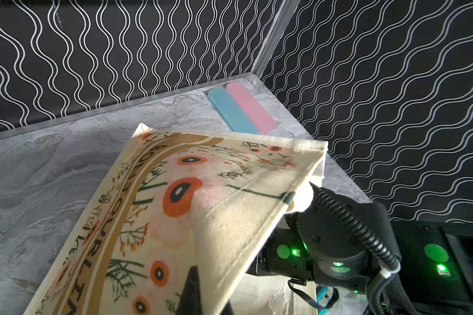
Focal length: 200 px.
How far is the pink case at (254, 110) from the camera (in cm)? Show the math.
Real size ≈ 21.3 cm
Opposite edges: (232, 82), (270, 130)
Size in pixels = √((270 − 232)² + (130 − 82)²) = 61 px
Distance from the camera = focal length × real size ÷ size in pixels = 200 × 21.3 ÷ 61 = 69.8 cm
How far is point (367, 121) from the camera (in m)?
0.59
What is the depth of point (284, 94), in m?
0.79
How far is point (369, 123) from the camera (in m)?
0.59
